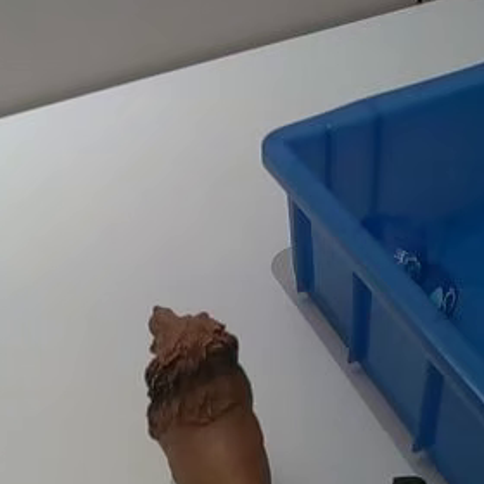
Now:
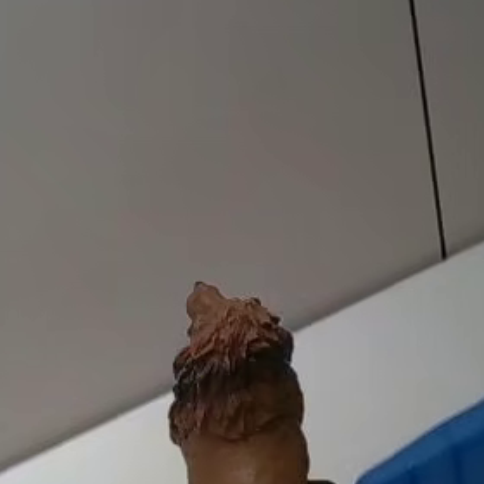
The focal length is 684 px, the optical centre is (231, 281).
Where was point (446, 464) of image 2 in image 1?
[366, 135]
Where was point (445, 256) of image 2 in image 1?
[420, 0]
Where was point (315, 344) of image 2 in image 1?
[263, 64]
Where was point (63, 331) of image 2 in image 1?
out of view
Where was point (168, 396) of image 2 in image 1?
[99, 95]
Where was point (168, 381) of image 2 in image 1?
[101, 80]
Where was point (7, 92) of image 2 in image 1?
out of view
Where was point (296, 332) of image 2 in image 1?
[245, 52]
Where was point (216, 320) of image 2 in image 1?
moved
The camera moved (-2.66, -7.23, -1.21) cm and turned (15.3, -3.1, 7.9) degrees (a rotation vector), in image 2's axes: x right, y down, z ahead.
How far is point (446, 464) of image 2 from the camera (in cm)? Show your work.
Same point in image 1: (366, 135)
Lens distortion: small
Without the rotation = (366, 135) rotated by (-15.3, 3.1, -7.9) degrees = (393, 299)
Parallax in y = 299 − 464 = -165 px
Pixels from centre = 299 − 281 = 18 px
Depth = (focal length × move down − pixels from centre × move ahead) / parallax = (684 × (-7.23) − 18 × (-1.21)) / (-165) = (-4945.32 − (-21.78)) / (-165) = -4923.54 / (-165) = 29.8 cm
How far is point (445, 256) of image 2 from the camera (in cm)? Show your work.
Same point in image 1: (420, 0)
Lens distortion: small
Without the rotation = (420, 0) rotated by (-15.3, 3.1, -7.9) degrees = (419, 170)
Parallax in y = 170 − 256 = -86 px
Pixels from centre = 170 − 281 = -111 px
Depth = (focal length × move down − pixels from centre × move ahead) / parallax = (684 × (-7.23) − (-111) × (-1.21)) / (-86) = (-4945.32 − 134.31) / (-86) = -5079.63 / (-86) = 59.1 cm
